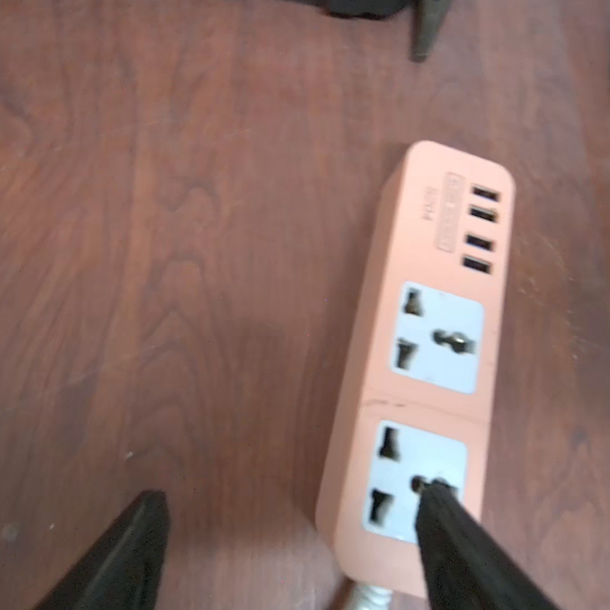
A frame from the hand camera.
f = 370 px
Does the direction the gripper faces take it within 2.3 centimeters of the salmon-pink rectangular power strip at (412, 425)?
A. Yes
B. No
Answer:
B
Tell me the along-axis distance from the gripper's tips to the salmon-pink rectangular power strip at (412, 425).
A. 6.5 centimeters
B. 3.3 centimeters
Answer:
B
